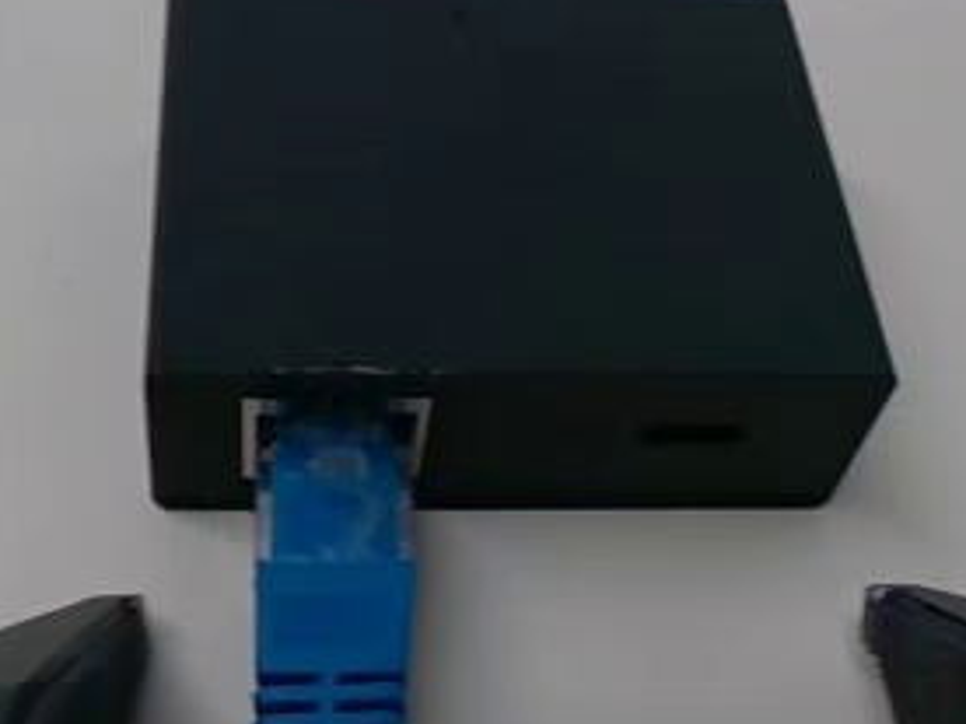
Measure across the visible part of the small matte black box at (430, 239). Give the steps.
Real size ~ 5.5 cm
Opposite edges: (155, 239), (852, 239)
Size in the image = 852 - 155 = 697 px
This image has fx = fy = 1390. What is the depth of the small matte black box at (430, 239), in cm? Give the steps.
Depth = focal length * real size / size in the image = 1390 * 5.5 / 697 = 11.0 cm
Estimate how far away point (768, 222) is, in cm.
11.0
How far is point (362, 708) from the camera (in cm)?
9.6
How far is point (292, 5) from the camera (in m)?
0.121
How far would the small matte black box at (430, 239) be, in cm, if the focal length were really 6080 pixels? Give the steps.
Depth = focal length * real size / size in the image = 6080 * 5.5 / 697 = 48.0 cm
